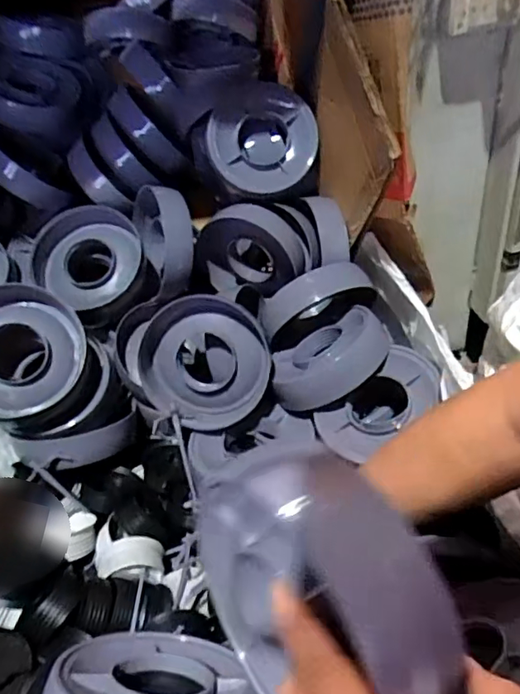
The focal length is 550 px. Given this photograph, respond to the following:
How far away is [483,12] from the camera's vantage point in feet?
2.03

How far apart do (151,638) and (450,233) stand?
2.359ft

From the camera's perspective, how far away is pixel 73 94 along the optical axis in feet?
2.77

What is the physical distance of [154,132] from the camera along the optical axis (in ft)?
2.58

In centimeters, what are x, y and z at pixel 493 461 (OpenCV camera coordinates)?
(14.7, 7.2, 34.3)

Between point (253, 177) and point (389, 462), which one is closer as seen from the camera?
point (389, 462)

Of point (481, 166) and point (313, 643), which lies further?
point (481, 166)

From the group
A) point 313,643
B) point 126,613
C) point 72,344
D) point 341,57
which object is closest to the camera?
point 313,643

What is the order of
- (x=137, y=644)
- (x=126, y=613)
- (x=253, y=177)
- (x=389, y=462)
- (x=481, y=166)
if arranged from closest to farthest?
(x=389, y=462) < (x=137, y=644) < (x=126, y=613) < (x=253, y=177) < (x=481, y=166)

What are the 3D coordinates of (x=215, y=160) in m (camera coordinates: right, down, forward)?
(-0.059, -0.248, 0.728)

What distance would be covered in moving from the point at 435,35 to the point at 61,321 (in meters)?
0.56

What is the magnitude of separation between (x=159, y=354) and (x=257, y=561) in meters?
0.39

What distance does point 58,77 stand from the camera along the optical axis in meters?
0.81

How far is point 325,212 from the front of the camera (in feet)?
2.44

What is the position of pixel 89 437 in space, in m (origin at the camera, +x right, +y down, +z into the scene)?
(-0.201, 0.107, 0.643)

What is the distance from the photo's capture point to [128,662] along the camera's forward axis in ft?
1.33

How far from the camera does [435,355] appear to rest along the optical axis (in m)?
0.61

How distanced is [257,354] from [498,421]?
0.36 metres

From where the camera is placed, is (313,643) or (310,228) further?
(310,228)

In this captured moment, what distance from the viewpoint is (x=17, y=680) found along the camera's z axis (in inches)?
18.51

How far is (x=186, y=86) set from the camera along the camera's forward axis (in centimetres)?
76.4

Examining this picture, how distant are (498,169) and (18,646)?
0.82 m

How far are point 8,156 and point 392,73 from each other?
1.686ft
